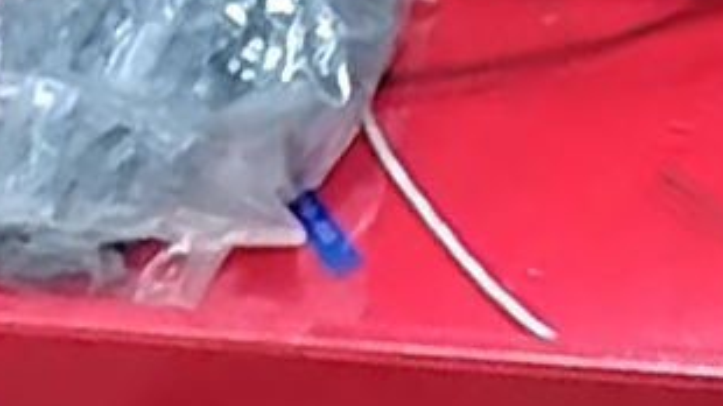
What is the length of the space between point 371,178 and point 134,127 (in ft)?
0.559

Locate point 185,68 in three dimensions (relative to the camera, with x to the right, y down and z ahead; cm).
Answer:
(-6.7, -5.1, 64.5)

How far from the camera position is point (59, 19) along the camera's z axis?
0.664 metres

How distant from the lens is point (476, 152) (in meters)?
0.699

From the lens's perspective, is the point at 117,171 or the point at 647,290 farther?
the point at 647,290

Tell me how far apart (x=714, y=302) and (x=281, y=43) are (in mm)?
209

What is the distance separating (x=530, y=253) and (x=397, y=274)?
2.24 inches

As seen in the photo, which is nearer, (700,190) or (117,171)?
(117,171)

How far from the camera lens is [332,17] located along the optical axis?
66.7 centimetres

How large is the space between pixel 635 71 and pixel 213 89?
7.33 inches

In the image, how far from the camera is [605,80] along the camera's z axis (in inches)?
27.45

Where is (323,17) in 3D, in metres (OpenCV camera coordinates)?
(-0.015, -0.074, 0.665)

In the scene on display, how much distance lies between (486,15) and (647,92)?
9.2cm

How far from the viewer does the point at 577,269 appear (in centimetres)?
70.3

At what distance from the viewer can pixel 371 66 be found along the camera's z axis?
0.677 metres

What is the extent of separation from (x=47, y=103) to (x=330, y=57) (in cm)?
12.9

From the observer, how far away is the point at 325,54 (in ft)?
2.132

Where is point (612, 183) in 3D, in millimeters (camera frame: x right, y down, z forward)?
(103, -8, 680)

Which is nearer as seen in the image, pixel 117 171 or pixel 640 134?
pixel 117 171

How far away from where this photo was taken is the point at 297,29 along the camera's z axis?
2.158 feet

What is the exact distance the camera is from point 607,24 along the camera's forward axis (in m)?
0.760
